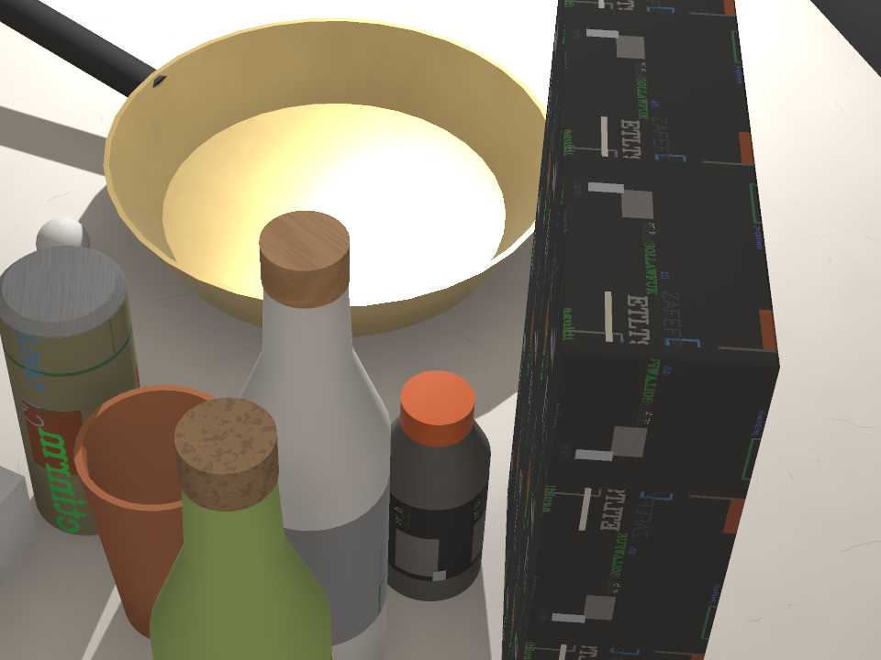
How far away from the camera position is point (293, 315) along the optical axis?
55.5cm

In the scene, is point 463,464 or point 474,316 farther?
point 474,316

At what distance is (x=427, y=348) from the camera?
0.841 metres

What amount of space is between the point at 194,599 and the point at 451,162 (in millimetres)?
462

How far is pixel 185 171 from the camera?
925 millimetres

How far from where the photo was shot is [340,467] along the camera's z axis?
59.4 centimetres

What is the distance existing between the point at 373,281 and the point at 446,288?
0.235 ft

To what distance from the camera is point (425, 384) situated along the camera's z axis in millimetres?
677

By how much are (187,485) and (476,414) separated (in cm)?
33.4

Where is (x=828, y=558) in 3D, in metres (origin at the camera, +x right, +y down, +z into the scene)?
(0.175, 0.104, 0.756)

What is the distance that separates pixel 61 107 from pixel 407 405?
397 millimetres

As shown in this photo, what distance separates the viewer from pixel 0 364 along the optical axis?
0.822m

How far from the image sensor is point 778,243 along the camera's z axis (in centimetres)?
90.7

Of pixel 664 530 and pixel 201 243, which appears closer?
pixel 664 530

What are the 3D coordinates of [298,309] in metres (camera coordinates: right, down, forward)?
(-0.047, -0.007, 0.553)

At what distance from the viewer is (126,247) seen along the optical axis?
0.886 meters

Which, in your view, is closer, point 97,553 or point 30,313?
point 30,313
